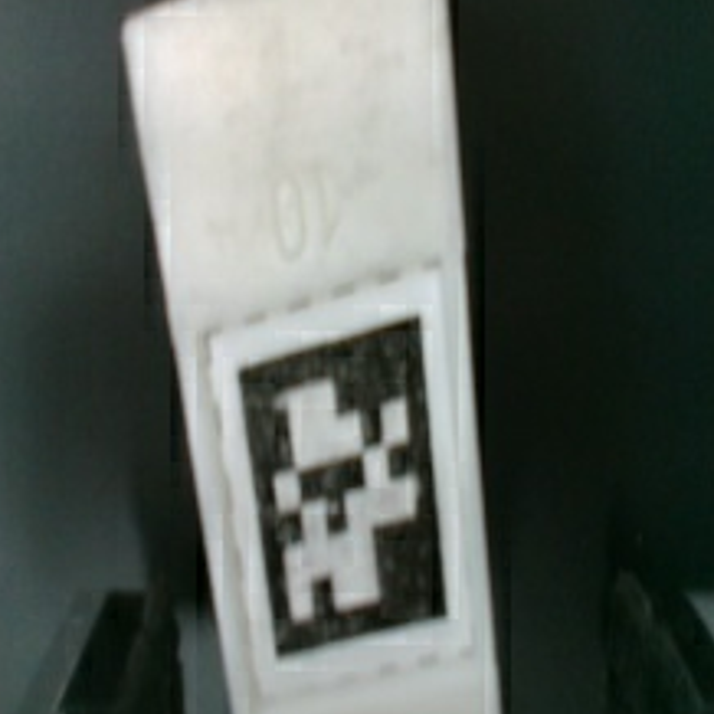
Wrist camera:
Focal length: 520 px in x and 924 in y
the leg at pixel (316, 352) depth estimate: 5.4 cm
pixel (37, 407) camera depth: 8.8 cm
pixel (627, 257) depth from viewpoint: 8.0 cm
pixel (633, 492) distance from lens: 8.6 cm
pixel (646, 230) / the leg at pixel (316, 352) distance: 5.6 cm
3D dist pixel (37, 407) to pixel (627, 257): 9.7 cm
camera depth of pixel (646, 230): 7.9 cm
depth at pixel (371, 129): 5.0 cm
